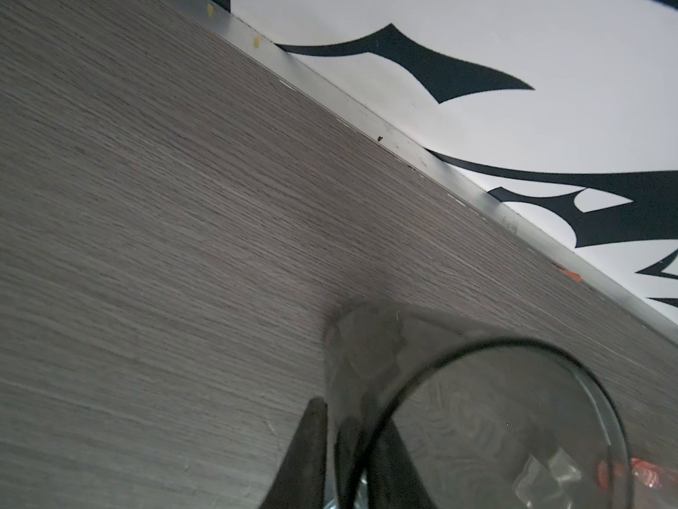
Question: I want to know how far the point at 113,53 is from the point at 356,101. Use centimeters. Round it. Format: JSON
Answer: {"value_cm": 17}

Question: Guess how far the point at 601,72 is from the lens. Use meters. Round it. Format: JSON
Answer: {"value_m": 0.16}

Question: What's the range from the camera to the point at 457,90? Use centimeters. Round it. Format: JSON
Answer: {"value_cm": 21}

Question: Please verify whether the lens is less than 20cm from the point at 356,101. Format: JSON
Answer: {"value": false}

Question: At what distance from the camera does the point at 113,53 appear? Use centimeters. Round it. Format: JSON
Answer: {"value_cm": 18}

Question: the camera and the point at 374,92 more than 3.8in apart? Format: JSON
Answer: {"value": true}

